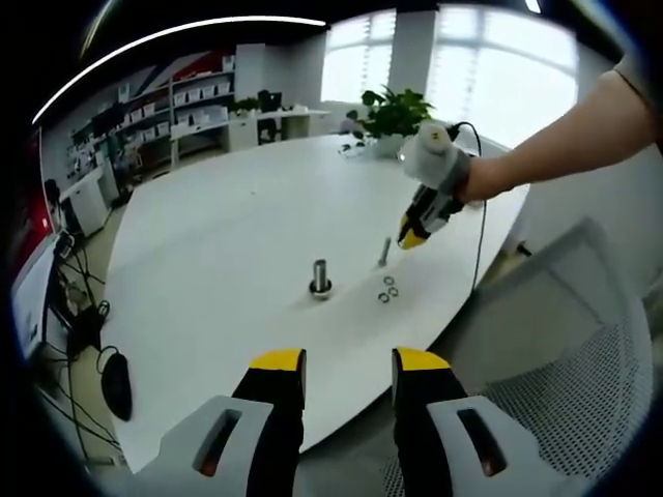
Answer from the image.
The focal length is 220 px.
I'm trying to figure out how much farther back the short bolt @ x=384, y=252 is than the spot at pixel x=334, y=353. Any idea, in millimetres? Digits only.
116

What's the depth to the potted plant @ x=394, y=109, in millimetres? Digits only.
797

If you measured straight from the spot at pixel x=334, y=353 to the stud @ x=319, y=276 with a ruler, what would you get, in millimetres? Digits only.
110

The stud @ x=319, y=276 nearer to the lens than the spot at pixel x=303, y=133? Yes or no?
yes

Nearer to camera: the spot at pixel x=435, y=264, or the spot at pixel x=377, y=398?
spot at pixel x=377, y=398

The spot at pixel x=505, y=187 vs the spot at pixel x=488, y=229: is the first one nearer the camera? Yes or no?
yes

